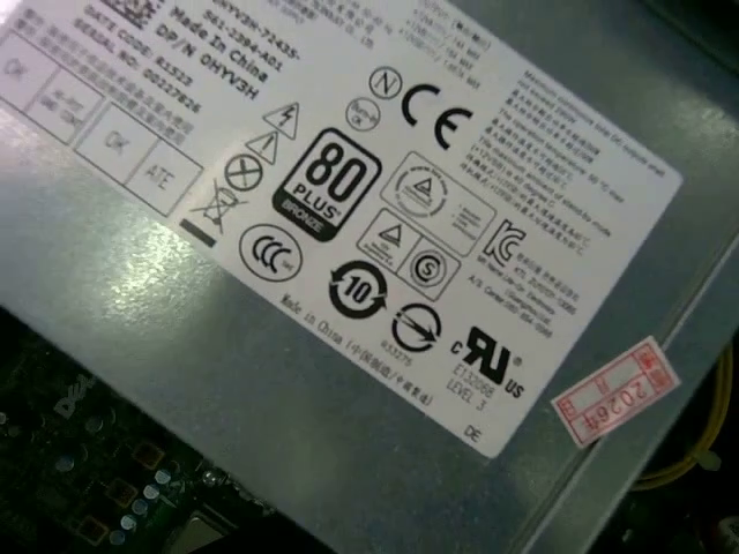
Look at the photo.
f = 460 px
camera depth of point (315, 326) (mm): 54
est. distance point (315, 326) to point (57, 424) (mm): 191
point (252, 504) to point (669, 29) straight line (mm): 202
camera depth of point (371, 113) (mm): 55
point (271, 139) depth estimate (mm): 55
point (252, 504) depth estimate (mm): 190
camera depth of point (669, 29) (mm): 57
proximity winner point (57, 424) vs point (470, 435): point (470, 435)
